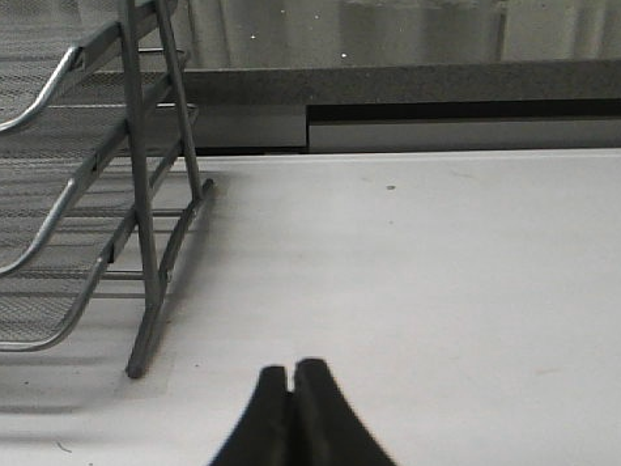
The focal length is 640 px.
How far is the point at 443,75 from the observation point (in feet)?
2.108

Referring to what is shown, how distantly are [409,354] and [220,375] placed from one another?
117 millimetres

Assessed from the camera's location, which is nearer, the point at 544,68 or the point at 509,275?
the point at 509,275

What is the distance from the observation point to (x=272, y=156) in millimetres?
688

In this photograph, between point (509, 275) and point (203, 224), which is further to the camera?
point (203, 224)

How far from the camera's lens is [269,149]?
27.55 inches

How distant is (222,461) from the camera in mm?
81

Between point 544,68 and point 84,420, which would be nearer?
point 84,420

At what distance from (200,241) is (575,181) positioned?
0.353m

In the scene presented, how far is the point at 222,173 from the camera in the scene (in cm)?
65.3

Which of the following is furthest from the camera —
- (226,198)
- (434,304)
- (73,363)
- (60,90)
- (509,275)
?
(226,198)

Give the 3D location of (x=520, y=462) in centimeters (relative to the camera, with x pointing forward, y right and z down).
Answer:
(32.5, 10.4, 11.4)

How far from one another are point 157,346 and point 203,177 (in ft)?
0.877

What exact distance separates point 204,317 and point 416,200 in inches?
9.48

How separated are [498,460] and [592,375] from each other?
93 mm

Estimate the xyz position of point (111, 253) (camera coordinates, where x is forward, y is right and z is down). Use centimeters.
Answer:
(37.2, -11.6, 1.2)

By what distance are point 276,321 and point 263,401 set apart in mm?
338

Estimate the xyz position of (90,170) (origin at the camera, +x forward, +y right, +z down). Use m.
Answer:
(0.344, -0.118, -0.033)

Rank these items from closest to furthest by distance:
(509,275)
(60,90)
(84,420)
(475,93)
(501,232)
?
(60,90) < (84,420) < (509,275) < (501,232) < (475,93)

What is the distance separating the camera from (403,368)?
1.271 feet

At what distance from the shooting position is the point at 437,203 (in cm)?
58.0

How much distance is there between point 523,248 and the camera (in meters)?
0.510

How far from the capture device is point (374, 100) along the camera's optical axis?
658mm
